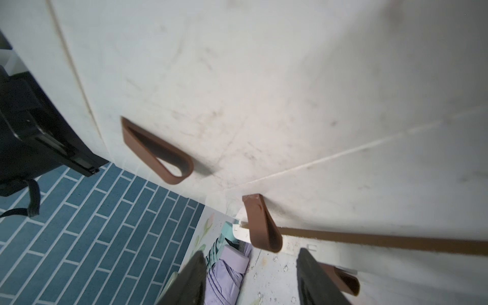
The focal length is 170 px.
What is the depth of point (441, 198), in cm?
5.4
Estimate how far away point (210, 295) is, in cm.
27.0
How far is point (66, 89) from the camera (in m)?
0.075
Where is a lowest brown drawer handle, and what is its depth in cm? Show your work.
Location: (148, 146)
Endpoints: (145, 163), (160, 139)
Span in pixels = √((160 - 145)² + (163 - 139)²) = 28 px
Actual span ≈ 1.3 cm
Distance = focal length · actual span / span in pixels = 170 · 1.3 / 28 = 7.9 cm
